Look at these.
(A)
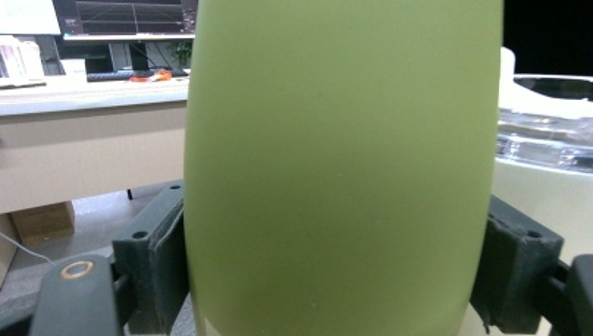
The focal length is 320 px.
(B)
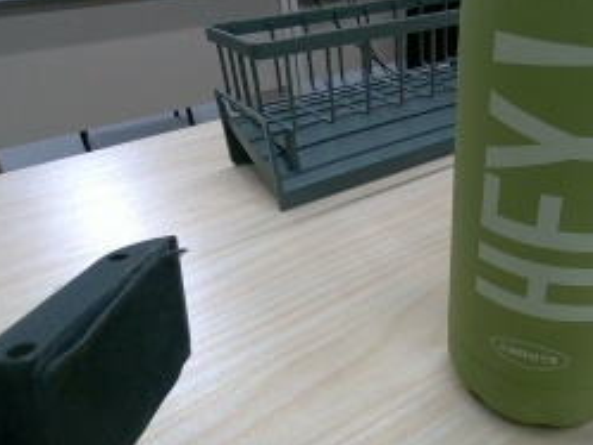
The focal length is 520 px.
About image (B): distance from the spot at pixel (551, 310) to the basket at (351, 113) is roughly 27.2 cm
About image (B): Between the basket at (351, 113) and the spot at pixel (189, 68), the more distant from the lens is the spot at pixel (189, 68).
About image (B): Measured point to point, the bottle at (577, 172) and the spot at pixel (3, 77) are 158.3 cm apart.
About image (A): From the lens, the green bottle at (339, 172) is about 5.1 cm away.
